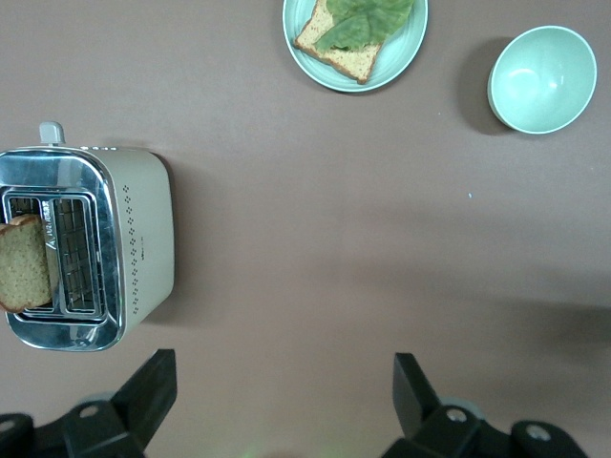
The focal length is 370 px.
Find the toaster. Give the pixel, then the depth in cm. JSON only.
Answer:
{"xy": [91, 248], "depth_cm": 43.9}

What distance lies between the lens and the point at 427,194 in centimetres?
57.3

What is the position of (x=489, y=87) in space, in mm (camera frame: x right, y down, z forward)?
(244, -197, 496)

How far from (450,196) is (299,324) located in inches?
12.71

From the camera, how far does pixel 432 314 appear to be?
24.18 inches

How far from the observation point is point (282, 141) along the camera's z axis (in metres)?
0.57

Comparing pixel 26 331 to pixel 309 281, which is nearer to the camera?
pixel 26 331

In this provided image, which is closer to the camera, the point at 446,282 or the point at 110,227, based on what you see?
the point at 110,227

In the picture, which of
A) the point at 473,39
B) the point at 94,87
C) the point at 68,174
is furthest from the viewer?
the point at 94,87

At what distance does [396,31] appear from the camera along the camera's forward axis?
52.1 centimetres

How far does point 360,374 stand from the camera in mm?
644

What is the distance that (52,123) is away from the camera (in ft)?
1.51

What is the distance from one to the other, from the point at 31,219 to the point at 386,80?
48.8cm

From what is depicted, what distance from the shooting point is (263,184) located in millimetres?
582

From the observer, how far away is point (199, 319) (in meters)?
0.64

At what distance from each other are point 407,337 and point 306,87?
0.43 metres

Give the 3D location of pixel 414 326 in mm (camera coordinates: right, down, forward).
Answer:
(179, 157, 620)

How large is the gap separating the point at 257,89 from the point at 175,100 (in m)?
0.13
